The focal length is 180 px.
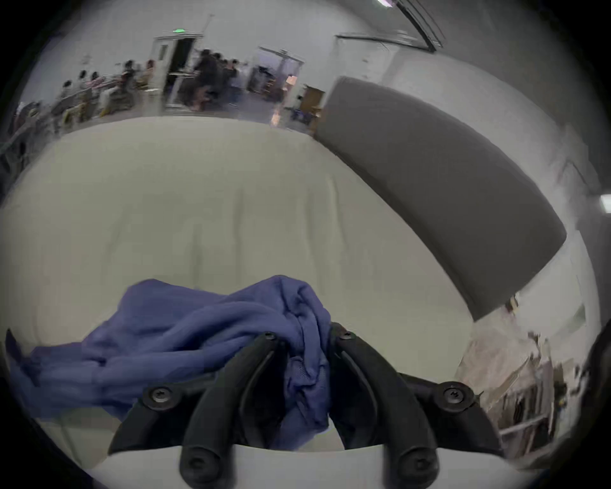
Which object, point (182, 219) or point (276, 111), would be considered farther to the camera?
point (276, 111)

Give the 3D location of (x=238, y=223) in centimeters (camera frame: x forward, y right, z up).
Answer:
(34.3, -13.4, 4.2)

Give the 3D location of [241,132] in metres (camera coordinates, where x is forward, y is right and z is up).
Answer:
(0.736, -0.311, 0.547)

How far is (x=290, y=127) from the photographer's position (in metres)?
3.64

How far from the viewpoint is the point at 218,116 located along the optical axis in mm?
2580

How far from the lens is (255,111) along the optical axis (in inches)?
146.97

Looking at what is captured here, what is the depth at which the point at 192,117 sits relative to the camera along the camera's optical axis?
720mm

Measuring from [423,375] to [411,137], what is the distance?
0.82 m

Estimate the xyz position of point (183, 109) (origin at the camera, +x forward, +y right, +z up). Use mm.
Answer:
(2244, -2288, 2549)

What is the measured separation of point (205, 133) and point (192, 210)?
536mm

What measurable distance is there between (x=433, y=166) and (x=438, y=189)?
92 millimetres

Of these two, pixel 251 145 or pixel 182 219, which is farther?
pixel 251 145

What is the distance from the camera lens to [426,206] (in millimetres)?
600

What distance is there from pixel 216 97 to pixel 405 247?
15.543ft

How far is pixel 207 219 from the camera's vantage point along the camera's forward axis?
0.32 metres

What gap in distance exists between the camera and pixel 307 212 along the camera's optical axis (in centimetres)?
46.1

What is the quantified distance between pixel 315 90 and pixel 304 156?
500.9cm

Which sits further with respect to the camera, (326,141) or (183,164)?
(326,141)

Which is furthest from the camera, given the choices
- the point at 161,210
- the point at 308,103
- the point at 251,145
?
the point at 308,103

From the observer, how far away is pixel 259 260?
1.003 feet

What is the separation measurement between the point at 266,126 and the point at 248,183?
77.6cm

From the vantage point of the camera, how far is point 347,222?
506mm

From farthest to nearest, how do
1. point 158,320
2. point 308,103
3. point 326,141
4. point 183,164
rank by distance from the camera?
point 308,103
point 326,141
point 183,164
point 158,320
